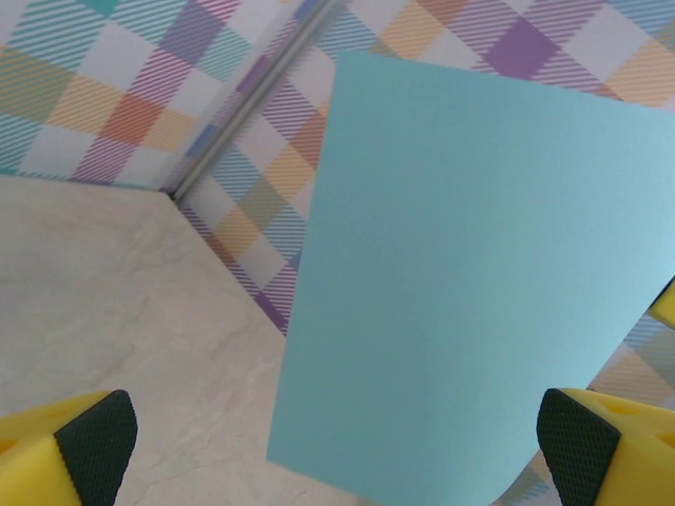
**Can you tell me which is farther away, the point at x=551, y=345 or the point at x=272, y=261?
A. the point at x=272, y=261 B. the point at x=551, y=345**
A.

**Can you tell me which is farther away, the point at x=295, y=38 or the point at x=413, y=288?
A. the point at x=295, y=38 B. the point at x=413, y=288**
A.

**what depth is the point at x=175, y=97 at
A. 726 mm B. 342 mm**
A.

**I need the actual distance from the point at x=551, y=345 to the point at x=175, y=97, not the on-screen one.
A. 732 mm B. 101 mm C. 378 mm D. 196 mm**
A.

**Estimate how far from the lens the point at x=274, y=366 is.
A. 1543 mm B. 2294 mm C. 1038 mm D. 698 mm**
D.

**How much distance separates the camera from the point at x=72, y=176?
A. 1429 mm B. 687 mm**
B.

